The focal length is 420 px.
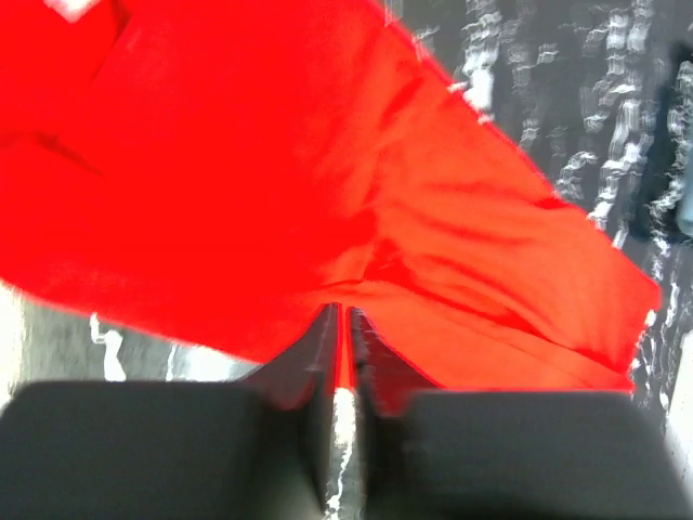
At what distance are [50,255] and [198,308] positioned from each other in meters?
0.077

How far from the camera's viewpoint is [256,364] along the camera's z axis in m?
0.266

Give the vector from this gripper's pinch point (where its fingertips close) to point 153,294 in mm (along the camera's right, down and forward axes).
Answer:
(-105, -3, 81)

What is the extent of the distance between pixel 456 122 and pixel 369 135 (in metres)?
0.076

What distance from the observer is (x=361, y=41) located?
26.8 centimetres

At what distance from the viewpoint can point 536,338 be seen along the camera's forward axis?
1.292 ft

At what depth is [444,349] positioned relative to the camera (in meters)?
0.340

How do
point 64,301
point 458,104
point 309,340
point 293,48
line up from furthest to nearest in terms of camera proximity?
1. point 458,104
2. point 293,48
3. point 64,301
4. point 309,340

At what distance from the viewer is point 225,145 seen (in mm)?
237

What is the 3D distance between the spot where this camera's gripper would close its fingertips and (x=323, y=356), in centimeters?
5.2

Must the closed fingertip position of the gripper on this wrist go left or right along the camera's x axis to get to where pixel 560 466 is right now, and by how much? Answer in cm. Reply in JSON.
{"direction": "right", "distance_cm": 1.7}

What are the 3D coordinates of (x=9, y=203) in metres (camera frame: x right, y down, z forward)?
(-0.158, -0.028, 0.194)

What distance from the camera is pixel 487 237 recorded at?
34.2 centimetres

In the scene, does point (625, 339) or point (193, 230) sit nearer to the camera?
point (193, 230)

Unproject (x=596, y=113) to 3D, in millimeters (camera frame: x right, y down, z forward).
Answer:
(235, -143, 396)

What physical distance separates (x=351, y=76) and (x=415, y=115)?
0.054 meters

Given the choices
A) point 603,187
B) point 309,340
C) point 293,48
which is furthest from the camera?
point 603,187

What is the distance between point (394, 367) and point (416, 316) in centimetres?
23.5

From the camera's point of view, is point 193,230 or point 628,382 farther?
point 628,382

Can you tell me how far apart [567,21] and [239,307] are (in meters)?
0.365

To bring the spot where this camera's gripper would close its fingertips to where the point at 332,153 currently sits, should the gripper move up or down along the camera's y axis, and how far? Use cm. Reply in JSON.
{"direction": "up", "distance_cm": 8.9}

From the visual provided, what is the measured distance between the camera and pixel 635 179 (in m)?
0.442

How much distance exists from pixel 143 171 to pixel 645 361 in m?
0.570

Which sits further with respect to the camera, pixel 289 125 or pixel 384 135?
pixel 384 135

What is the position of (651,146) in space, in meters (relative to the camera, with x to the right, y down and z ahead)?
(0.326, -0.126, 0.448)

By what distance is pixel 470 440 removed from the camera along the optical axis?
3.2 cm

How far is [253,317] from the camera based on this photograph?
25.7 centimetres
